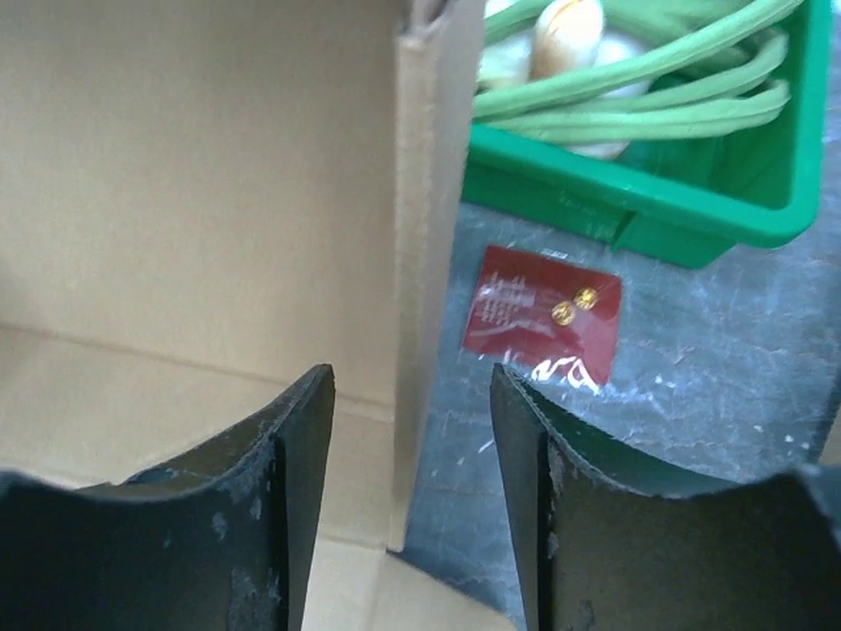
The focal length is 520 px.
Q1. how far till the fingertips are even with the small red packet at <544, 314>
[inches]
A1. Close to 3.1 inches.

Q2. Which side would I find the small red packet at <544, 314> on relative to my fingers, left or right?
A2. Right, no doubt.

